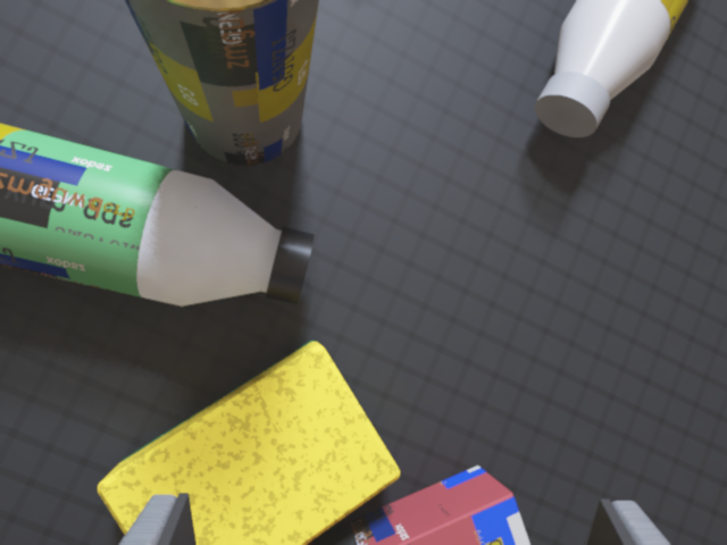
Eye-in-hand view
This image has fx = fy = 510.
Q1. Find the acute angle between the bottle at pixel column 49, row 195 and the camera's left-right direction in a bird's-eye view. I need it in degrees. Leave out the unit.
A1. 13

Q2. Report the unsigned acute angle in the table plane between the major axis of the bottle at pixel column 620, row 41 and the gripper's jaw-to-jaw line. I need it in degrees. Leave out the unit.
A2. 60

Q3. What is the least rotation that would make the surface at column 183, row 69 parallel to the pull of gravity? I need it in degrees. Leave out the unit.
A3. 0

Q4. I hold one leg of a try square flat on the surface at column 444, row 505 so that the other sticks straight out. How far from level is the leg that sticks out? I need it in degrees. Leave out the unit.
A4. 0

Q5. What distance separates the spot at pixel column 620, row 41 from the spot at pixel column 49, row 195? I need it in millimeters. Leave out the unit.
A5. 238

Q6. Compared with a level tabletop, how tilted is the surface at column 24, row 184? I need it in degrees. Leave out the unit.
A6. 7

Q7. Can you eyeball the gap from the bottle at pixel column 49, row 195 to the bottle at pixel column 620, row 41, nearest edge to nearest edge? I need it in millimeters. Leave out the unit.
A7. 124

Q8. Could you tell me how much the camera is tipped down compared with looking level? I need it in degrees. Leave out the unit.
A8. 80

